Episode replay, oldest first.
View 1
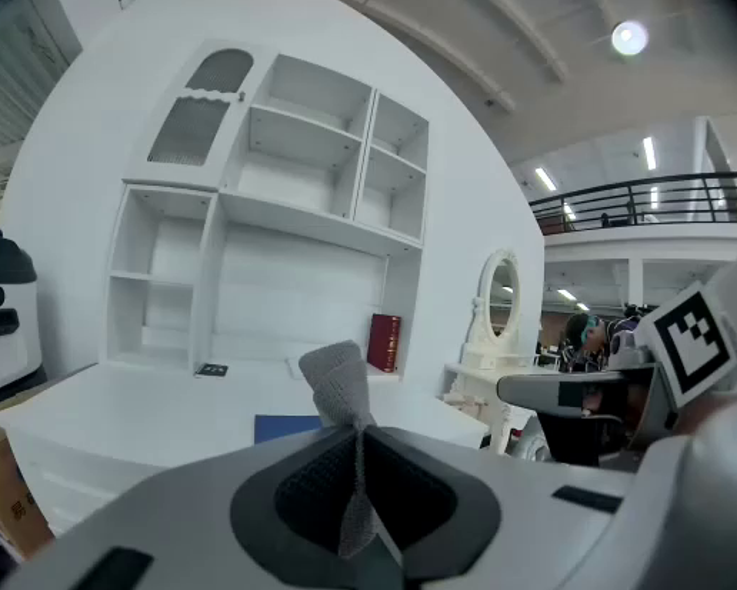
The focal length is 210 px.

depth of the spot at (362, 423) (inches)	3.9
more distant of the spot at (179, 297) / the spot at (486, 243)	spot at (486, 243)
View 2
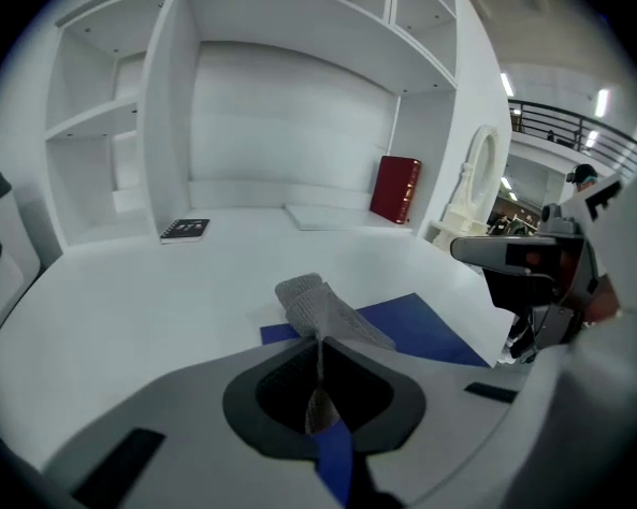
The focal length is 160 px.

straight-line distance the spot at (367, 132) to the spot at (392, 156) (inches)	5.2
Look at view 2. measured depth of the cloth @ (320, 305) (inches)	4.7
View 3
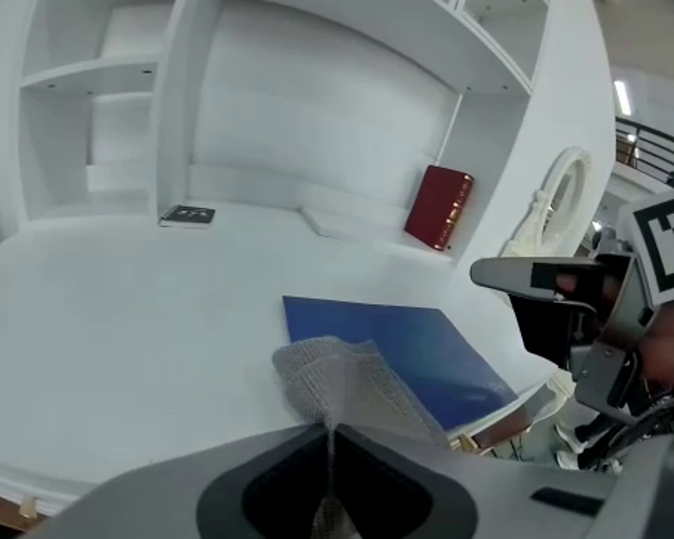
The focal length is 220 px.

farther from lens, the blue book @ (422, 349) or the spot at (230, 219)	spot at (230, 219)
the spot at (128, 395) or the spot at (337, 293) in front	spot at (128, 395)
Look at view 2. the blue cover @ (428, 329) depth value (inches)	6.4
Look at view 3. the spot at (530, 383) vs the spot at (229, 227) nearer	spot at (530, 383)
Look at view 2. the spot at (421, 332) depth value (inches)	6.2
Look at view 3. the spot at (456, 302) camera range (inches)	14.2
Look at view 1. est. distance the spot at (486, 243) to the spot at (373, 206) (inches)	35.6
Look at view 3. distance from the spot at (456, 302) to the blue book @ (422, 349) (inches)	7.9
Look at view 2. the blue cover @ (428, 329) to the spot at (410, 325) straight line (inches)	1.0
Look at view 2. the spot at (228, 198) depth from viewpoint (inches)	17.4
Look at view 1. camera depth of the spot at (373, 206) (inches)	39.2
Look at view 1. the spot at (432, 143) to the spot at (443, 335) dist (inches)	38.8
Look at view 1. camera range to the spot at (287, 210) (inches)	24.2
